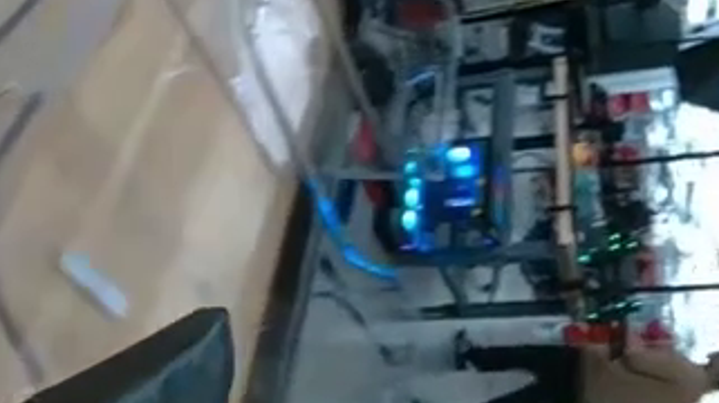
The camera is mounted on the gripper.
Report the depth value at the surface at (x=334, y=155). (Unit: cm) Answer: ~59.1 centimeters
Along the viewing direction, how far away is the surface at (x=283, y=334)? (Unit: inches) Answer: ~17.7 inches
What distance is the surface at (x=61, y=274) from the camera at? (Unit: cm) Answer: ~30.1 centimeters
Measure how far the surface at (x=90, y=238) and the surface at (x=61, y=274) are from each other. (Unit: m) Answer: ~0.024 meters
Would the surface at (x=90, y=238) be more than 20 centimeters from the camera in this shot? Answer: yep
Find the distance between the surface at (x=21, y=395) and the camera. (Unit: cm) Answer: ~27.6 centimeters
